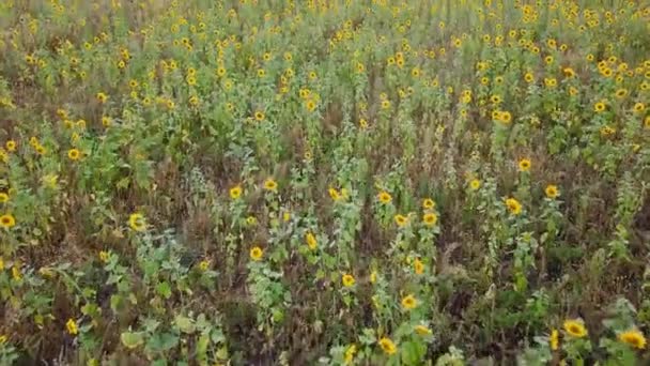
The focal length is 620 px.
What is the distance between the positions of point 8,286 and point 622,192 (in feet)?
12.0

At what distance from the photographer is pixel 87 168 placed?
4453 mm

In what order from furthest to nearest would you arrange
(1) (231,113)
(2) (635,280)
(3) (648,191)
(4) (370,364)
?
(1) (231,113) → (3) (648,191) → (2) (635,280) → (4) (370,364)

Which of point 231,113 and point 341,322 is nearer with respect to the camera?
point 341,322

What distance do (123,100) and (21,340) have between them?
2.66m

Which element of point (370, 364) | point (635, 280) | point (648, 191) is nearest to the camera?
point (370, 364)

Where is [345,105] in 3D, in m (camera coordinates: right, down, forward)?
(0.18, -0.68, 5.41)

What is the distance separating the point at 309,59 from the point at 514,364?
4.56 meters

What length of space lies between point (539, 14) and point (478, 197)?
4.45 m

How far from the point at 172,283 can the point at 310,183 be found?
1.35 meters

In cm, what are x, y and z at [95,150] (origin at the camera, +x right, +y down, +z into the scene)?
(-173, -25, 467)

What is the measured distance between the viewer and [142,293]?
3514 millimetres

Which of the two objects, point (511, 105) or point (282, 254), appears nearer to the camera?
point (282, 254)

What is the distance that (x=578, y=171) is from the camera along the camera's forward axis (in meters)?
4.57

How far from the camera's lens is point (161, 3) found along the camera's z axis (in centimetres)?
878

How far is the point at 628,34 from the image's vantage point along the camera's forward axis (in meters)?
7.02

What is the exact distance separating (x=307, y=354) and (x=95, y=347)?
1.10m

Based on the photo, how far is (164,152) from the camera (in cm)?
502

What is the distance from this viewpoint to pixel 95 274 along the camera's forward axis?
3.82m

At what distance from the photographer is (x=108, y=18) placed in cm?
834

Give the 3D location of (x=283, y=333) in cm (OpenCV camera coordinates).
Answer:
(-22, 82, 336)

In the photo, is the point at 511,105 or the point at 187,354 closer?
the point at 187,354

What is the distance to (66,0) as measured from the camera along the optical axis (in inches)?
356
